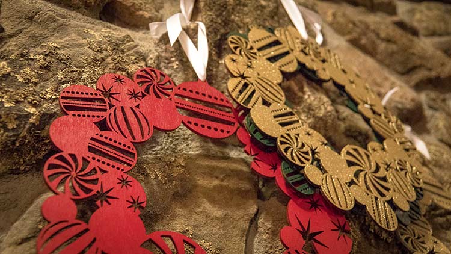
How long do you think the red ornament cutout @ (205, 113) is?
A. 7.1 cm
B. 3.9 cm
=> A.
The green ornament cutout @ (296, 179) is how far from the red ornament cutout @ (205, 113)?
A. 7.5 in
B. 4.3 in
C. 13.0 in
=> B.
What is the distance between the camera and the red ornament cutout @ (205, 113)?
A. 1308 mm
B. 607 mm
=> B.
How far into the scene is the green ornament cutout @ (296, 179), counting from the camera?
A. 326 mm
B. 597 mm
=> B.
